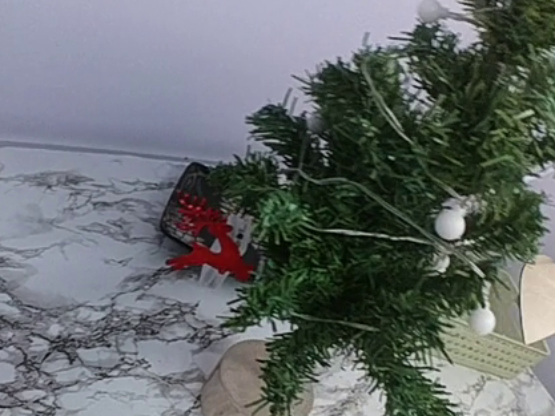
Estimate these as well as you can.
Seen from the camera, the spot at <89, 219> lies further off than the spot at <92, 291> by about 8 cm.
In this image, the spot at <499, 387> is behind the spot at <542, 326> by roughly 28 cm.
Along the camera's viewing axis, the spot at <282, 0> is 63 cm out.
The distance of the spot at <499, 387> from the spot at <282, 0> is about 69 cm.
